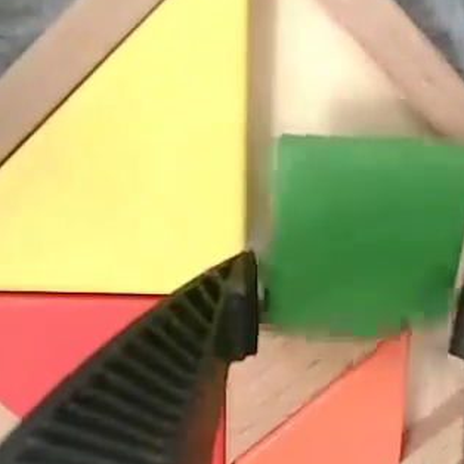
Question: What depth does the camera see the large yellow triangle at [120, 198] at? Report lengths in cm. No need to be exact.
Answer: About 13 cm.

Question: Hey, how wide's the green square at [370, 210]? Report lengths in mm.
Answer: Maybe 33 mm.

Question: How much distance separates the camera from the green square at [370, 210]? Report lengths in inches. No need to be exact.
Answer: 5 in.

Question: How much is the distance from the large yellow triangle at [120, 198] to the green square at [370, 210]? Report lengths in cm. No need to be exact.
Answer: Roughly 5 cm.

